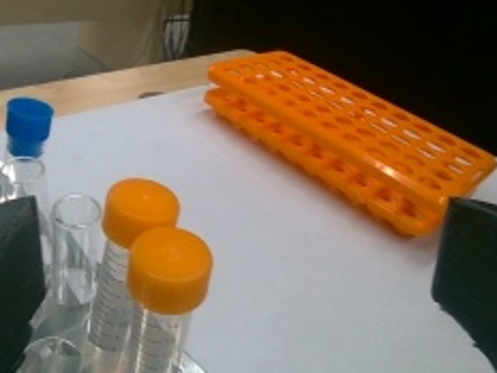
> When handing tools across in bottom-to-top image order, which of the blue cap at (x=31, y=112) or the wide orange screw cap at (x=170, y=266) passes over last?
The blue cap.
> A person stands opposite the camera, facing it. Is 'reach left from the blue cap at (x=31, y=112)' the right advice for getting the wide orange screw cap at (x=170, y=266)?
Yes.
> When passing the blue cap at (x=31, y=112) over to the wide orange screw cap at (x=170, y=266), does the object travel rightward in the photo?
Yes.
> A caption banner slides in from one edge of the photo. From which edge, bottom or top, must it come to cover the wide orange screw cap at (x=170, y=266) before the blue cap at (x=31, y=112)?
Bottom.
